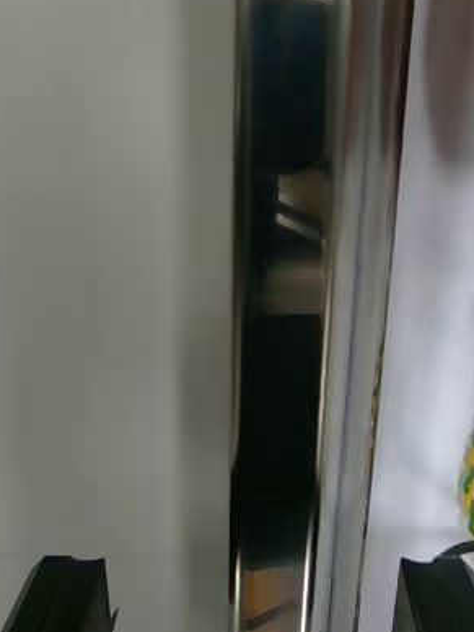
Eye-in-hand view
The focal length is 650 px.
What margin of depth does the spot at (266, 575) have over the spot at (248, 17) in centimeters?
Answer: 2.8 cm
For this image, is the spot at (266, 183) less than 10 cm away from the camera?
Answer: yes
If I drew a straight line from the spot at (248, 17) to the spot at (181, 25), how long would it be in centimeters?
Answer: 3.3 cm
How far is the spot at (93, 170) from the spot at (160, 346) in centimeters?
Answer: 3.2 cm
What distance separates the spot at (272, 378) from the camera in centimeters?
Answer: 7.9 cm
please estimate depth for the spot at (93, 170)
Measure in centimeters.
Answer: 10.2 cm
